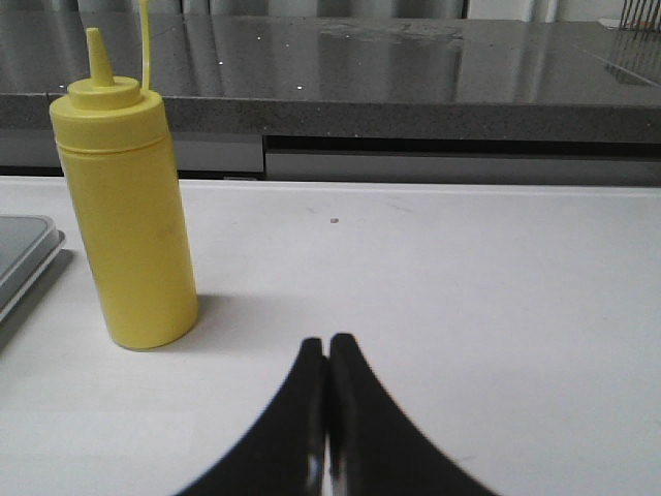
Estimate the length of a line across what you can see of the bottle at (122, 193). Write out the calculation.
Physical span ≈ 19.7 cm
Opposite edges: (92, 28), (151, 346)
Span in pixels = sqrt((151 - 92)^2 + (346 - 28)^2) = 323 px
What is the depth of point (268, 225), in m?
0.49
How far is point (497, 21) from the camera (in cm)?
102.9
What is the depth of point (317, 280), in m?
0.42
